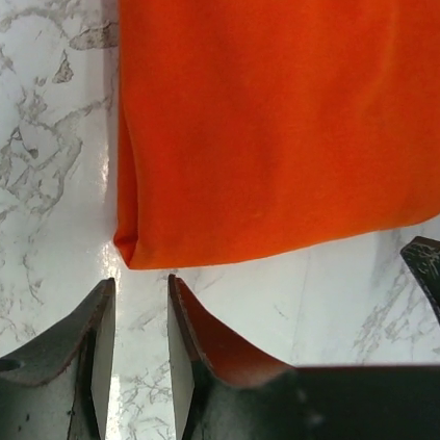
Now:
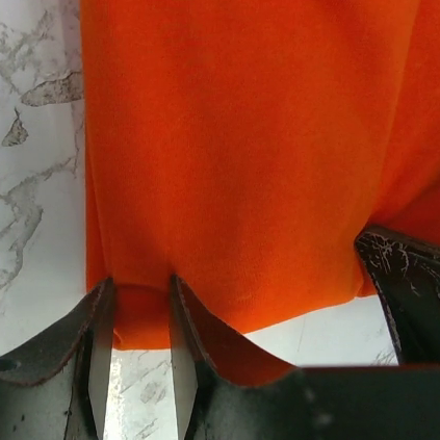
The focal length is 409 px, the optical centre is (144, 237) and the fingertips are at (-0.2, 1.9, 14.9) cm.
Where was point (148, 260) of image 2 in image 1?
[169, 189]
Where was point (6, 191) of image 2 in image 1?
[53, 123]
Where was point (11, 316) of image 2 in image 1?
[52, 239]
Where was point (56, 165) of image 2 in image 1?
[95, 103]
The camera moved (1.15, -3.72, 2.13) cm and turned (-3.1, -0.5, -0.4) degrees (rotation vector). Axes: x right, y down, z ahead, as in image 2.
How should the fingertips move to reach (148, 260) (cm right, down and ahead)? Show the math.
Same point in image 1: (169, 189)
Lens distortion: small
Without the rotation = (169, 189) rotated by (3.1, 0.5, 0.4) degrees = (173, 167)
Parallax in y = 167 - 260 = -93 px
Pixels from centre = 167 - 237 = -70 px
Depth = (focal length · move down - pixels from centre · move ahead) / parallax = (409 · (-3.72) - (-70) · 2.13) / (-93) = (-1521.48 - (-149.1)) / (-93) = -1372.38 / (-93) = 14.8 cm
Right of the camera = (x - centre x) · depth / focal length = (148 - 144) · 14.8 / 409 = 0.1 cm
Down from the camera = (y - centre y) · depth / focal length = (260 - 237) · 14.8 / 409 = 0.8 cm
Offset = (right, down, depth) - fingertips = (0.1, 0.8, 14.8) - (-0.2, 1.9, 14.9) = (0.3, -1.1, -0.1) cm
Would the fingertips close on that exact spot? maybe
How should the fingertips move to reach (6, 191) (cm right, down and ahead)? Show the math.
Same point in image 1: (53, 123)
Lens distortion: small
Without the rotation = (53, 123) rotated by (3.1, 0.5, 0.4) degrees = (56, 98)
Parallax in y = 98 - 191 = -93 px
Pixels from centre = 98 - 237 = -139 px
Depth = (focal length · move down - pixels from centre · move ahead) / parallax = (409 · (-3.72) - (-139) · 2.13) / (-93) = (-1521.48 - (-296.07)) / (-93) = -1225.41 / (-93) = 13.2 cm
Right of the camera = (x - centre x) · depth / focal length = (6 - 144) · 13.2 / 409 = -4.5 cm
Down from the camera = (y - centre y) · depth / focal length = (191 - 237) · 13.2 / 409 = -1.5 cm
Offset = (right, down, depth) - fingertips = (-4.5, -1.5, 13.2) - (-0.2, 1.9, 14.9) = (-4.3, -3.4, -1.7) cm
Would the fingertips close on that exact spot? no
